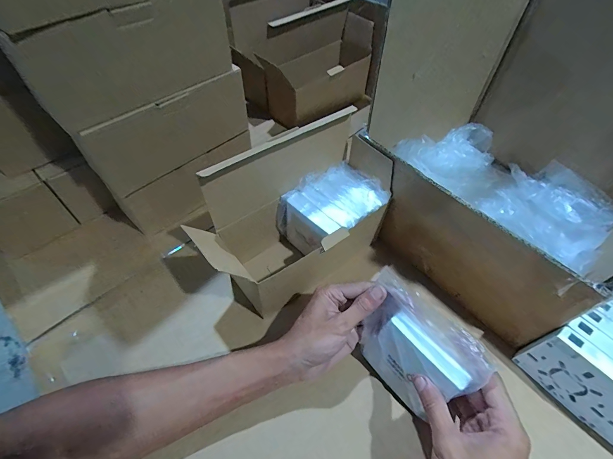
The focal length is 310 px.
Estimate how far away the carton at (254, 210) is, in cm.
39.0
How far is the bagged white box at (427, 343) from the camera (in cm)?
32.4
